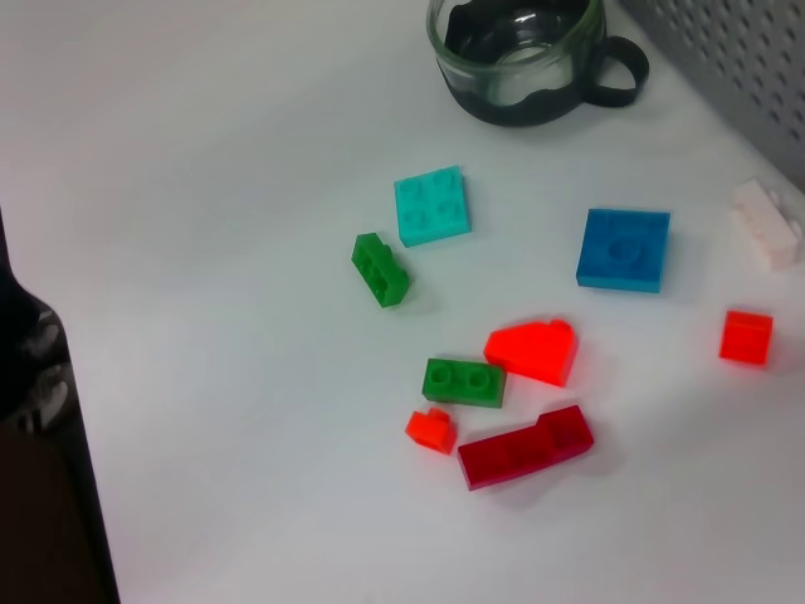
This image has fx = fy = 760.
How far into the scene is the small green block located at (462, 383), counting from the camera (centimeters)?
30.5 cm

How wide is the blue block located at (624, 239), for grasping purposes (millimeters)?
31 mm

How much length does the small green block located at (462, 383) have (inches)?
1.3 in

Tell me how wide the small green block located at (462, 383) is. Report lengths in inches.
0.7 in

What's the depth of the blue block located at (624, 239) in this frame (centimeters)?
30.8 cm

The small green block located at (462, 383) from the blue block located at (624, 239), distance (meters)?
0.087 m

